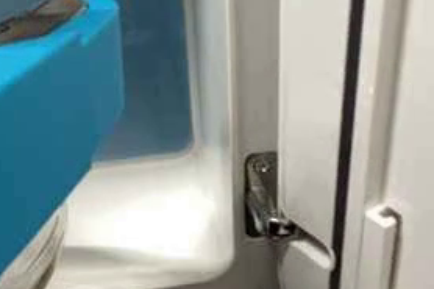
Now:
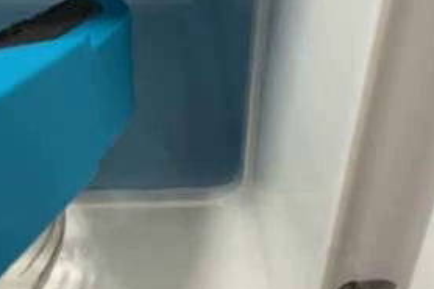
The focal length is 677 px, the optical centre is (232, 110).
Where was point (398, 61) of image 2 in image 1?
[247, 7]
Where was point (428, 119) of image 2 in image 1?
[269, 38]
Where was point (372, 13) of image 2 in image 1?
out of view
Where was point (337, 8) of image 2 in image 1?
out of view
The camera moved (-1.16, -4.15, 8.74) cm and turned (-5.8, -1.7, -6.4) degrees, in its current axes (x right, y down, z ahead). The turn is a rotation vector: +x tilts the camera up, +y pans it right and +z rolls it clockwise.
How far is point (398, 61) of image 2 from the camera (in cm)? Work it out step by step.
Same point in image 1: (247, 7)
Lens distortion: small
Corrected for the turn = (247, 7) rotated by (5.8, 1.7, 6.4) degrees = (283, -61)
Shift in y = -61 - 61 = -122 px
Pixels from centre = -61 - 110 = -171 px
Depth = (focal length * move down - pixels from centre * move ahead) / shift = (677 * (-4.15) - (-171) * 8.74) / (-122) = (-2809.55 - (-1494.54)) / (-122) = -1315.01 / (-122) = 10.8 cm
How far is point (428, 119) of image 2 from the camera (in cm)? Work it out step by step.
Same point in image 1: (269, 38)
Lens distortion: small
Corrected for the turn = (269, 38) rotated by (5.8, 1.7, 6.4) degrees = (302, -27)
Shift in y = -27 - 119 = -146 px
Pixels from centre = -27 - 110 = -137 px
Depth = (focal length * move down - pixels from centre * move ahead) / shift = (677 * (-4.15) - (-137) * 8.74) / (-146) = (-2809.55 - (-1197.38)) / (-146) = -1612.17 / (-146) = 11.0 cm
